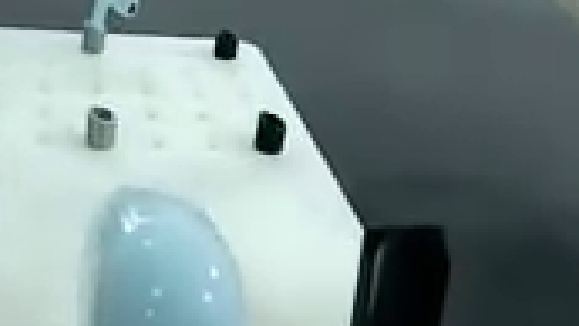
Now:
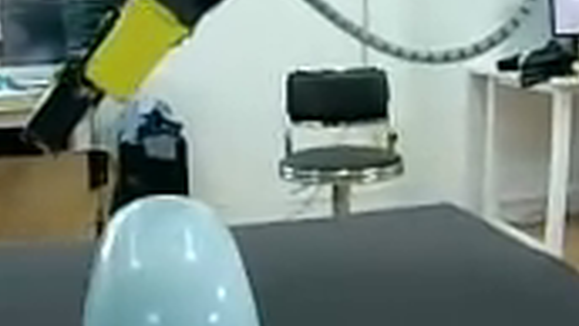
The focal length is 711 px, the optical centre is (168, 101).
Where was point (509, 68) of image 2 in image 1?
out of view
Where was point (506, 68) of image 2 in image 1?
out of view
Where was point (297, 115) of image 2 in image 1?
out of view
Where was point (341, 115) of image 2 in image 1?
out of view
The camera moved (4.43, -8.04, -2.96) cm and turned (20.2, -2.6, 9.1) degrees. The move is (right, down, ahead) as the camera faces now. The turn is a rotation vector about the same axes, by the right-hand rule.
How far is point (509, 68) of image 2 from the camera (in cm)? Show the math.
Match in image 1: out of view, so can't triangulate
Depth by eye ≈ 247.3 cm
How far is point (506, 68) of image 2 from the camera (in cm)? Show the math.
Match in image 1: out of view, so can't triangulate
Depth by eye ≈ 249.0 cm
